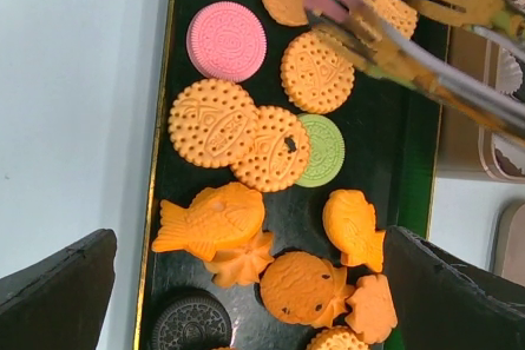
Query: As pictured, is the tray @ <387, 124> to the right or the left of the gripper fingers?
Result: right
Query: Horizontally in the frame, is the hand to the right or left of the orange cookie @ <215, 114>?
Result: right
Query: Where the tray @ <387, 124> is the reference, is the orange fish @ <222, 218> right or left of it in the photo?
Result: left
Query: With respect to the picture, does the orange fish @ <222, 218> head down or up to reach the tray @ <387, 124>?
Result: up
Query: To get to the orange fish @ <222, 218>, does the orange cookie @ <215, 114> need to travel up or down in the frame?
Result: down
